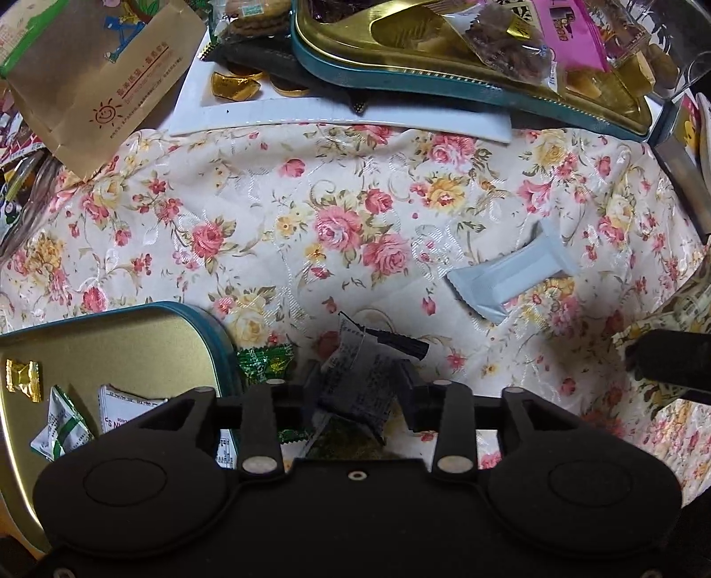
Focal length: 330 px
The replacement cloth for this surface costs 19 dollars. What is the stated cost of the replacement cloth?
19 dollars
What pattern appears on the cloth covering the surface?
The cloth has a floral pattern of pink and yellow roses with leaves on a white background.
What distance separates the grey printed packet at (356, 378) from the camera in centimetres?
16.9
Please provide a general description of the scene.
A black gripper is positioned above a surface covered with a pale cloth, on which a few wrapped packets lie. Gold-coloured metal trays with teal edges hold more wrapped items at the lower left and the top. A brown paper package and other packaging are gathered around the edges.
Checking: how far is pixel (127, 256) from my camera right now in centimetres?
18.1
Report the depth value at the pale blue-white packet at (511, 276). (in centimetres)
16.6
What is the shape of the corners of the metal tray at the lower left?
Rounded
